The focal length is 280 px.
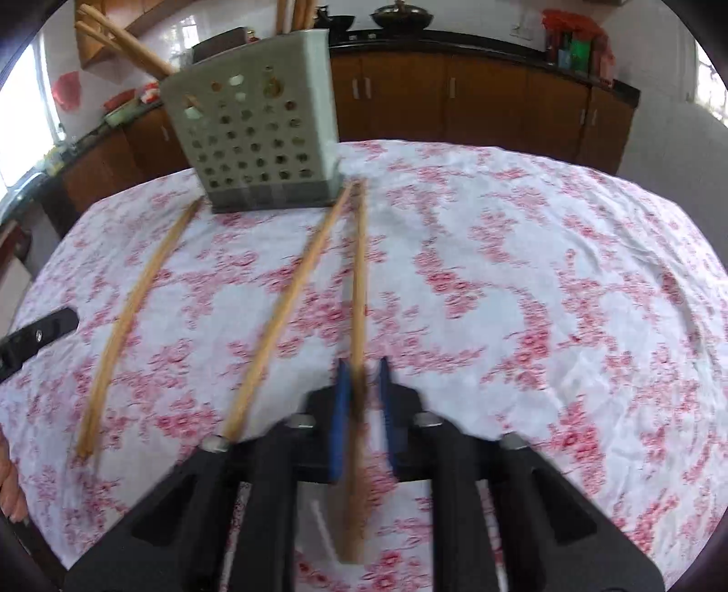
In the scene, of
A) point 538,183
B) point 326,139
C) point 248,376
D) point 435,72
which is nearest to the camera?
point 248,376

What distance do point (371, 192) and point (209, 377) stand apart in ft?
0.604

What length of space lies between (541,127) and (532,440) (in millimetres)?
1487

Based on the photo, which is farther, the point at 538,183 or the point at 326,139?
the point at 538,183

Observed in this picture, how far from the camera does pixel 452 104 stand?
1.007 meters

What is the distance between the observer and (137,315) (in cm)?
15.8

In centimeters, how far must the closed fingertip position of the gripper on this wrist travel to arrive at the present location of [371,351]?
1.1

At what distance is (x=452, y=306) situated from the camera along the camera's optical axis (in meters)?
0.147

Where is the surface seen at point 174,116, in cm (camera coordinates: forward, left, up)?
(14.8, 14.7, 13.9)

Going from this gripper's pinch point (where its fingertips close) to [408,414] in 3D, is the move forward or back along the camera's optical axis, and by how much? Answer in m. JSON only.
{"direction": "back", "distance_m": 0.046}

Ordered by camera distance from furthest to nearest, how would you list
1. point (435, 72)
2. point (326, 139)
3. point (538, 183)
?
point (435, 72), point (538, 183), point (326, 139)

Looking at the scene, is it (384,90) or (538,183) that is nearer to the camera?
(538,183)

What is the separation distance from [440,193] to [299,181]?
0.380ft

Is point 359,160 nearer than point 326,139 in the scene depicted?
No

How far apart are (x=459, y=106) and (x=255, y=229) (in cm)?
125.1

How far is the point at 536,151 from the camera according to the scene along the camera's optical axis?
1.097 m

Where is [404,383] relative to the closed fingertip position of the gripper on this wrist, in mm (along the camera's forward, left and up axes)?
(-7, -17, -3)

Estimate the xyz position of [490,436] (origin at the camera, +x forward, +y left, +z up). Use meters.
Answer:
(0.102, -0.055, -0.061)

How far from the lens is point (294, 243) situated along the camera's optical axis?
190 mm

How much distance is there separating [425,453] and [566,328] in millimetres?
120

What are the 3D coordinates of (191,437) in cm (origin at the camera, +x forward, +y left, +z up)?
(10.7, 8.5, -7.0)

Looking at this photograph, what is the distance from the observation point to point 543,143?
1.049 m

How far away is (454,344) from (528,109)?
55.56 inches

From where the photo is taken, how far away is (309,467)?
0.207 feet

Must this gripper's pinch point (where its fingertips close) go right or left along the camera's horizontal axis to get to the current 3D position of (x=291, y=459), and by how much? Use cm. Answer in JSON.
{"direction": "left", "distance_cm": 1.9}

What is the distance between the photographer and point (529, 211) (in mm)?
202

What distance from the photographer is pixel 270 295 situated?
16.0 centimetres
